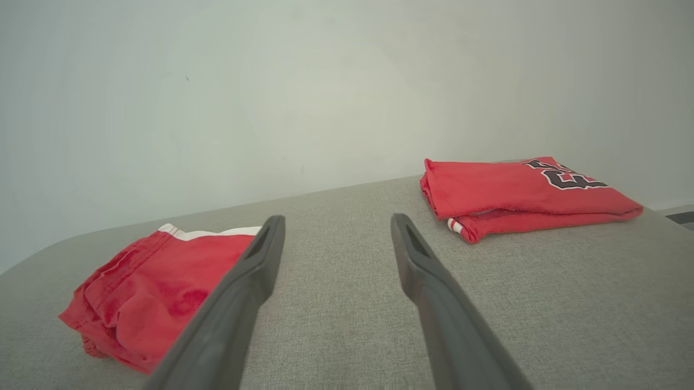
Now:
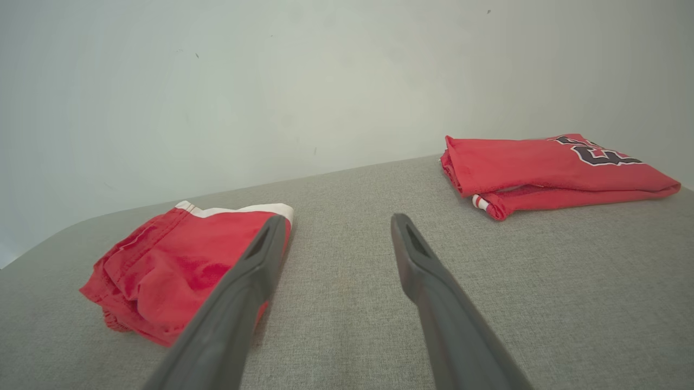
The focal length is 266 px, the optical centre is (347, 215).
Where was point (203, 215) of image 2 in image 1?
[185, 238]
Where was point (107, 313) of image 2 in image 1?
[86, 339]
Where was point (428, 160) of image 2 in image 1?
[409, 181]
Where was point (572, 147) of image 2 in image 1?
[542, 171]
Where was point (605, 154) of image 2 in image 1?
[573, 178]
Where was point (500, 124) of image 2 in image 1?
[479, 146]
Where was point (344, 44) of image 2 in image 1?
[329, 70]
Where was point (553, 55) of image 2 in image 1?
[527, 81]
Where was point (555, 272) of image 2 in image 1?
[523, 294]
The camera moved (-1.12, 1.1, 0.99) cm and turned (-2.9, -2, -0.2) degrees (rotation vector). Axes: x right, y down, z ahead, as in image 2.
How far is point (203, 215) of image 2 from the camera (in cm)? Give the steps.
Match in image 1: (185, 238)
Lens distortion: small
With the camera's turn undone = (185, 238) rotated by (2.9, 2, 0.2) degrees = (198, 224)
Shift in y = 224 - 215 = 9 px, too small to triangulate
Depth: about 31.1 cm
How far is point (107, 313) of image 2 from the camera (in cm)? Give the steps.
Match in image 1: (86, 339)
Lens distortion: too large to triangulate
Depth: about 21.8 cm
